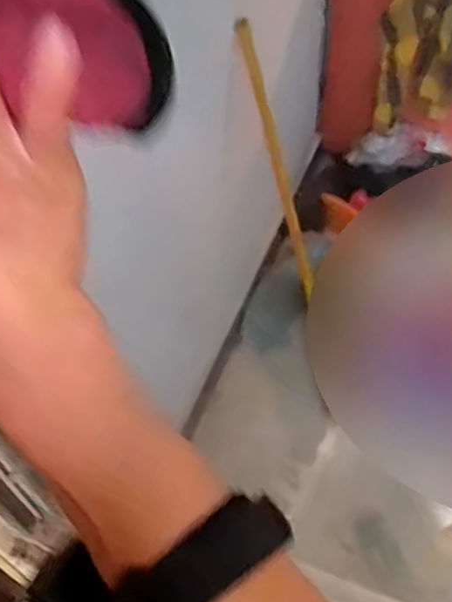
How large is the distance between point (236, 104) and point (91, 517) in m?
1.047

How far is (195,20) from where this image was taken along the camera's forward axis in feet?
3.341

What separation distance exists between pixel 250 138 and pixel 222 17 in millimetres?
253

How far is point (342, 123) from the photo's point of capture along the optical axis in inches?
79.10

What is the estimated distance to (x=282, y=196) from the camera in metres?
1.382

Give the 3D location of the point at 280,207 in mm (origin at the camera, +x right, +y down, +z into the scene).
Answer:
(119, -204, 1384)

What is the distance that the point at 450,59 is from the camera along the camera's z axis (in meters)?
1.514

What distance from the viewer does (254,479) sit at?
1461 millimetres

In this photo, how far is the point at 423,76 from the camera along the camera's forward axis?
1.553 meters

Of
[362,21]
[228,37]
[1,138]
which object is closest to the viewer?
[1,138]

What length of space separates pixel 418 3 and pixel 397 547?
122.3 cm

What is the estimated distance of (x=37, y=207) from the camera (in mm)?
239

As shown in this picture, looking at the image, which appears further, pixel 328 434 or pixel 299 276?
pixel 299 276

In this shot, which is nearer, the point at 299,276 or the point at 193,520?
the point at 193,520

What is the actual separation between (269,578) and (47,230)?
0.155m

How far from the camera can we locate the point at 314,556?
1.413m

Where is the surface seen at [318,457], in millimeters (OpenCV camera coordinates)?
(211, 358, 1445)

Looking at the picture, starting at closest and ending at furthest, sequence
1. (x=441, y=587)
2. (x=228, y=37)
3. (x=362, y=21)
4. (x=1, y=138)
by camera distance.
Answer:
(x=1, y=138) → (x=228, y=37) → (x=441, y=587) → (x=362, y=21)

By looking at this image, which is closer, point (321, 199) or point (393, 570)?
point (393, 570)

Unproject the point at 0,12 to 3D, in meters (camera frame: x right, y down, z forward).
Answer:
(-0.073, -0.094, 0.203)

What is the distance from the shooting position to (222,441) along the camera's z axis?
1535mm

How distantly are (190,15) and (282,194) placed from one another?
0.466m

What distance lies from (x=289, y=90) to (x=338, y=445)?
864 mm
